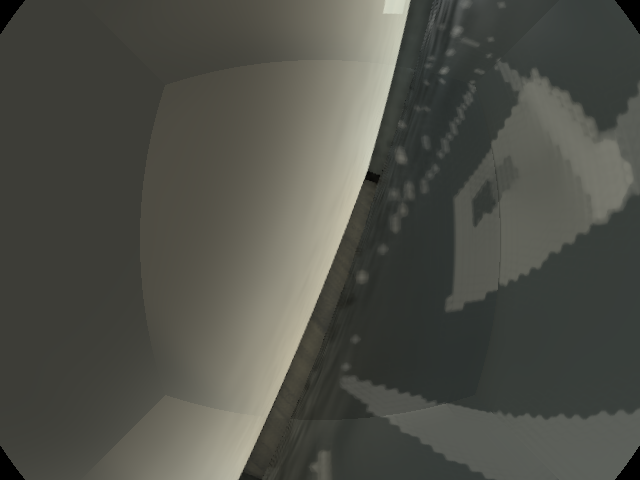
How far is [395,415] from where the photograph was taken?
0.083 meters

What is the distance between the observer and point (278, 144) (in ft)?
0.486

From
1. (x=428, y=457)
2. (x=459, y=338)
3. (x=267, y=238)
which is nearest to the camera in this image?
(x=428, y=457)

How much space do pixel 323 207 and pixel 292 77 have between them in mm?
297

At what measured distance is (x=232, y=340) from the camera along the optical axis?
0.187 metres

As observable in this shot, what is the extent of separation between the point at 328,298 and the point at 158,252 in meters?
1.389

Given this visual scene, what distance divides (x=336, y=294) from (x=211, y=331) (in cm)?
132.8

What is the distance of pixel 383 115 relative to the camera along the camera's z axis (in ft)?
4.525

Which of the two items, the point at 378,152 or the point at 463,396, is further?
the point at 378,152

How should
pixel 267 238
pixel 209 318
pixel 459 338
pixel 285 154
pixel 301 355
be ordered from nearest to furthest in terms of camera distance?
pixel 459 338
pixel 209 318
pixel 285 154
pixel 267 238
pixel 301 355

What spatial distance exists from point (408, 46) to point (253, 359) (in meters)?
1.543

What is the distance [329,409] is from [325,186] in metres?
0.325

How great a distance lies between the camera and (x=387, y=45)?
46.6cm

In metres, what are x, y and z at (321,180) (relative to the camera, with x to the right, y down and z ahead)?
(0.002, -0.085, 0.320)

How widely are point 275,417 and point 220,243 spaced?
1.372 meters

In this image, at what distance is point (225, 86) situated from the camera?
0.076 metres

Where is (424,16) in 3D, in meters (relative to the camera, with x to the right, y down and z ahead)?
(0.561, -1.199, 0.713)

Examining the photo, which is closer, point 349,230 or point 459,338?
point 459,338

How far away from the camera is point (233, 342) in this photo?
191 millimetres

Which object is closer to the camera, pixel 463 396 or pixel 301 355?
pixel 463 396

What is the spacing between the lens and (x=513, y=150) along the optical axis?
6.3cm

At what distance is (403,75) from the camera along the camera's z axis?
1.082 meters

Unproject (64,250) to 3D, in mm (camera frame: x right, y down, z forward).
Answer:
(-70, 3, 34)
